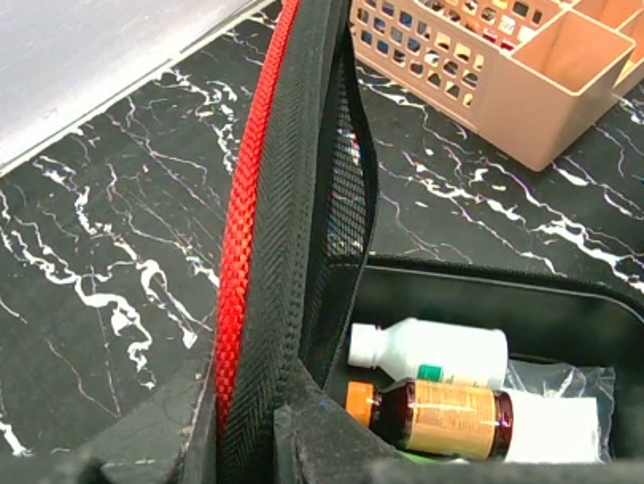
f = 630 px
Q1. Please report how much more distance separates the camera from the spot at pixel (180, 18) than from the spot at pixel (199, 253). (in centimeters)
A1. 13.6

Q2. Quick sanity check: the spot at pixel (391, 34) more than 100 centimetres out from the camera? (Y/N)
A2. N

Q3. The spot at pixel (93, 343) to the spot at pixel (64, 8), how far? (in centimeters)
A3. 29.9

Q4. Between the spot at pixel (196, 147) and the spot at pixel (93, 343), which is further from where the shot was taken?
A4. spot at pixel (196, 147)

